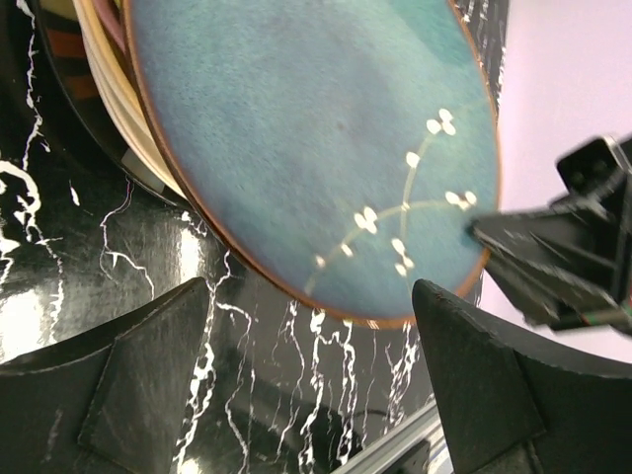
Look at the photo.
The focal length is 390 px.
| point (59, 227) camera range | 207 mm |
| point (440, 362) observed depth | 116 mm |
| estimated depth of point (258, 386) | 326 mm |
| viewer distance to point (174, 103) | 125 mm |
